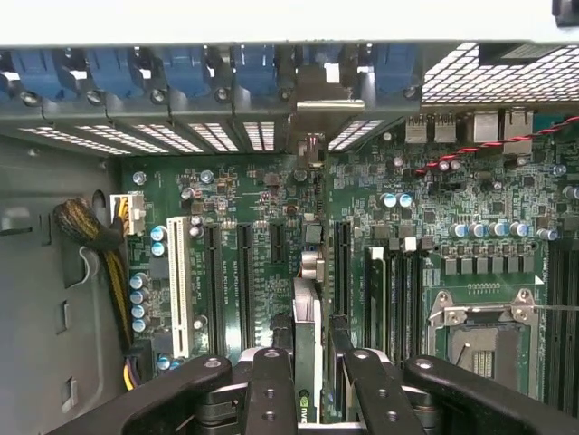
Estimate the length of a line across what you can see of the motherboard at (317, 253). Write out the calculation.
Physical size ≈ 28.2 cm
Edge pixels: (128, 245), (561, 265)
Size in pixels = √((561 − 128)² + (265 − 245)²) = 433 px
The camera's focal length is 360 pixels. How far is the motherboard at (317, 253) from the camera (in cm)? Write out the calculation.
Depth = focal length × physical size ÷ size in pixels = 360 × 28.2 ÷ 433 = 23.4 cm
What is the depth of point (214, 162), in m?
0.223
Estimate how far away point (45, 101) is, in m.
0.111
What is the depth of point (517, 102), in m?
0.189
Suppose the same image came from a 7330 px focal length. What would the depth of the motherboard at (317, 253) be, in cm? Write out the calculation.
Depth = focal length × physical size ÷ size in pixels = 7330 × 28.2 ÷ 433 = 477.4 cm
